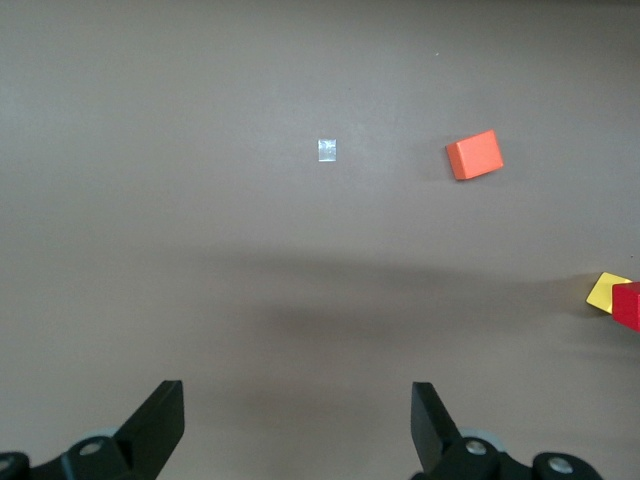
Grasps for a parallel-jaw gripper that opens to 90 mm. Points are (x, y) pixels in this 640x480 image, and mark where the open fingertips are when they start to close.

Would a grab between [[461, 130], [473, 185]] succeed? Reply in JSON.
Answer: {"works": true}

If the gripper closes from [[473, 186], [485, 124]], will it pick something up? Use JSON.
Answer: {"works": true}

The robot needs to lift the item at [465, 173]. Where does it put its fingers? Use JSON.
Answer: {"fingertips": [[440, 157], [501, 147]]}

